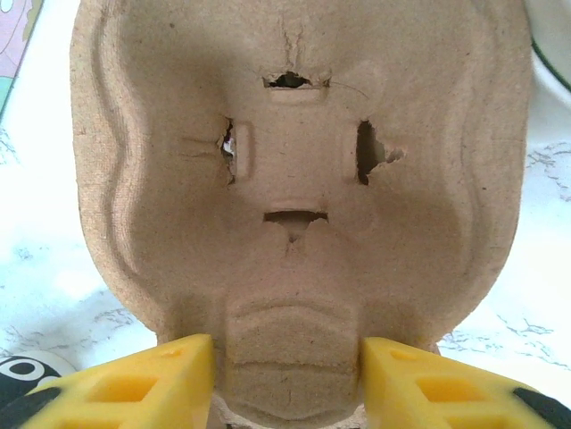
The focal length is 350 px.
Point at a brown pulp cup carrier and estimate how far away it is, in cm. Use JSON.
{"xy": [294, 179], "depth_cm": 12.8}
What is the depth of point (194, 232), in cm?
11.0
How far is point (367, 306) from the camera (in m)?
0.092
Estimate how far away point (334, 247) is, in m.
0.113
